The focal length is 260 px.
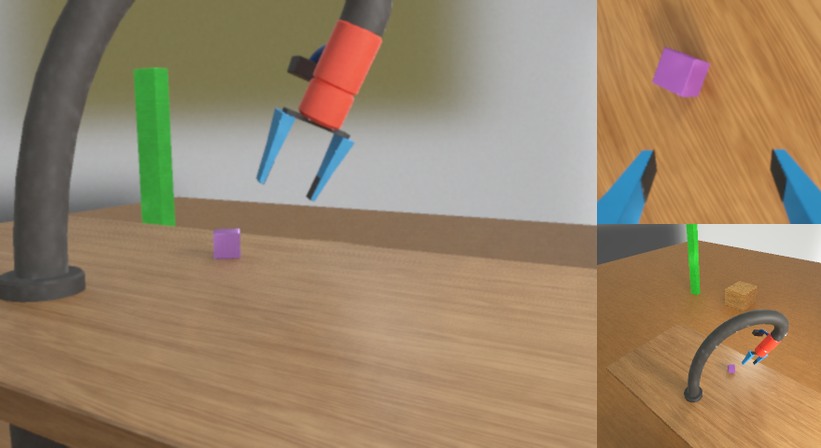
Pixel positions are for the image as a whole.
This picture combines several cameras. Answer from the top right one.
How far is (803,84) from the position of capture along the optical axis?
210mm

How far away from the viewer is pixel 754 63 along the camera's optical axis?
0.225 meters

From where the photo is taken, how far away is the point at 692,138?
0.828 ft

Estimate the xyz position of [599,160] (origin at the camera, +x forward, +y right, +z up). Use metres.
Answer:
(0.304, -0.139, -0.064)

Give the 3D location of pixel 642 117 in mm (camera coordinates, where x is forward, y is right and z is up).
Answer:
(274, -72, -6)

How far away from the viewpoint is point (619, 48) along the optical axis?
281mm

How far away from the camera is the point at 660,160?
268 millimetres

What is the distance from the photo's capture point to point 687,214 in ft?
0.855

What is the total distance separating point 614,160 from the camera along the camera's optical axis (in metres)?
0.294

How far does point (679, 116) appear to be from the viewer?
256mm

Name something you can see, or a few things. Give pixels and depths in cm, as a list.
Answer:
- block (680, 73): 21.5 cm
